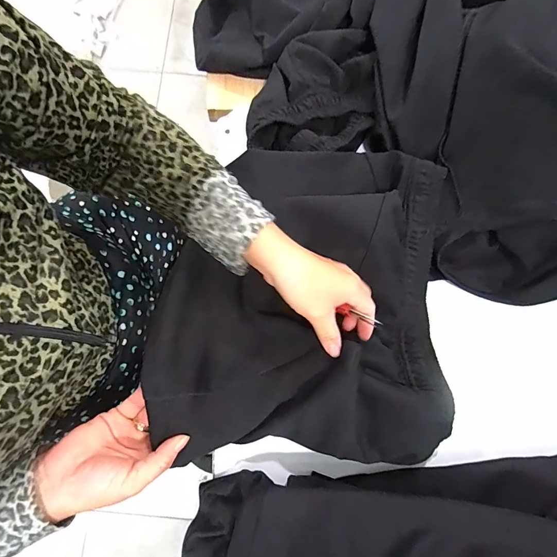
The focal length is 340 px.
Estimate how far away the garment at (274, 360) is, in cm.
37.0
